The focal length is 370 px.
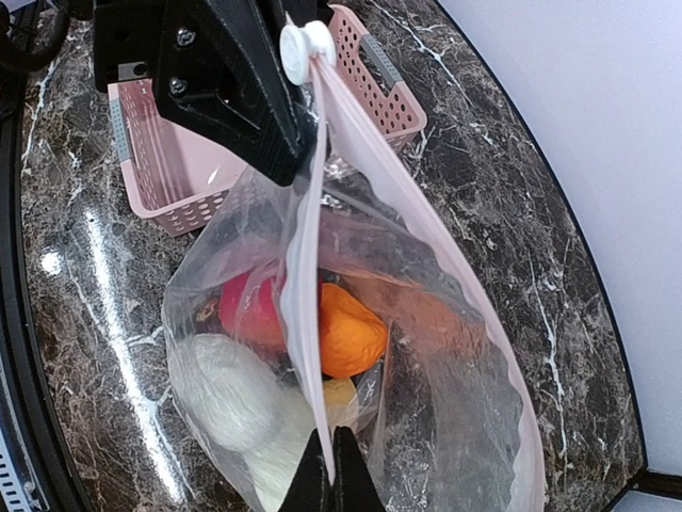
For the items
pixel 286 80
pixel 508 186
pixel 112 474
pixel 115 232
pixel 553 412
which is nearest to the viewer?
pixel 286 80

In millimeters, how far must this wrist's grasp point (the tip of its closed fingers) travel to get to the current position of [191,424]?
262

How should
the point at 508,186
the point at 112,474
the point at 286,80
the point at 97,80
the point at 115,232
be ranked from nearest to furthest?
the point at 286,80 → the point at 97,80 → the point at 112,474 → the point at 115,232 → the point at 508,186

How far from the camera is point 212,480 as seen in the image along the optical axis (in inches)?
11.64

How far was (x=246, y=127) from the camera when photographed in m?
0.11

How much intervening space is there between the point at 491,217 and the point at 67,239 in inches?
19.79

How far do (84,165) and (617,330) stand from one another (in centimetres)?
77.0

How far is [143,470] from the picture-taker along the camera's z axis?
28.4cm

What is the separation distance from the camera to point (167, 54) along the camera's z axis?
104mm

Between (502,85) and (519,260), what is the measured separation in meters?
0.32

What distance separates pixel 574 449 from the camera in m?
0.36

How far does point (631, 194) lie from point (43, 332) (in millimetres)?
737

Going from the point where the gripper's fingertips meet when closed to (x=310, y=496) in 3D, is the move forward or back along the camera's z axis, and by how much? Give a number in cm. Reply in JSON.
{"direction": "back", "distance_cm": 3.1}

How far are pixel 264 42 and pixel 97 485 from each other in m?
0.41

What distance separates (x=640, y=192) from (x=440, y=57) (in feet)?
1.18

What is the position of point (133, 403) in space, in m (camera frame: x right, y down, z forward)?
(-0.193, 0.143, 0.302)

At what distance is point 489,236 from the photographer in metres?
0.42

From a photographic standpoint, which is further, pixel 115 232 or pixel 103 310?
pixel 115 232

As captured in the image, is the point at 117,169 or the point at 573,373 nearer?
the point at 117,169

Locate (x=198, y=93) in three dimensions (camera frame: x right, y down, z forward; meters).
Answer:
(-0.049, -0.060, 0.120)

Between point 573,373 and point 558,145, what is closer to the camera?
point 573,373

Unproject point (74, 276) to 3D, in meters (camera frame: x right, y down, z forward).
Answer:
(-0.273, 0.021, 0.321)

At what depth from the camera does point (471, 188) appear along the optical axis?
43.4 cm

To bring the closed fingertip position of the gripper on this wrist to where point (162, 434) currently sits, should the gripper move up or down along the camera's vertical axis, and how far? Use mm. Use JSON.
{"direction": "down", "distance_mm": 120}

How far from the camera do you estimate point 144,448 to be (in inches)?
11.47

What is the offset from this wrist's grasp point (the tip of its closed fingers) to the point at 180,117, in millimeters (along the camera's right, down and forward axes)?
(-56, -103, 27)

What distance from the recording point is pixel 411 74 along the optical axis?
0.47m
